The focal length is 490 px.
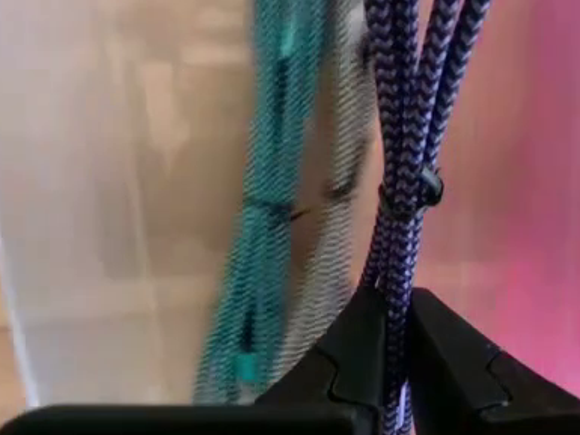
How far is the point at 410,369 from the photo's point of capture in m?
0.087

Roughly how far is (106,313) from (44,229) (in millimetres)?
33

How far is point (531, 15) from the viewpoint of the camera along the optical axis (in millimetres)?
167

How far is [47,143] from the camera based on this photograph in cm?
15.3

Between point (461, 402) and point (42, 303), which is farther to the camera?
point (42, 303)

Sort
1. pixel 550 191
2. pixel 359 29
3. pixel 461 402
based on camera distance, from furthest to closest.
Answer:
pixel 550 191 > pixel 359 29 > pixel 461 402

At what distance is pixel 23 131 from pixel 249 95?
0.067m

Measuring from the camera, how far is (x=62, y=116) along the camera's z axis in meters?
0.152

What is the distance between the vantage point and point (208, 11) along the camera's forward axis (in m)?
0.152

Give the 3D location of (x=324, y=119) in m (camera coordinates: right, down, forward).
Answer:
(0.011, -0.031, 0.155)

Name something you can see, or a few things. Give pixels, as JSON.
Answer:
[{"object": "clear bin", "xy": [70, 175]}, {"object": "black tie", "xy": [428, 185]}, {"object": "teal-green cable", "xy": [261, 235]}]

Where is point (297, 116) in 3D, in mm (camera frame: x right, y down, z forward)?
(3, -31, 152)

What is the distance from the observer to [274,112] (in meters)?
0.153

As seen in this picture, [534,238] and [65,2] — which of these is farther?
[534,238]

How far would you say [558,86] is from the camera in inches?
6.87

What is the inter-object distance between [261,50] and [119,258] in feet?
0.263

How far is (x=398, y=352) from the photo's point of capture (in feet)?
0.301

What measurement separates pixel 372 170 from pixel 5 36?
112 mm
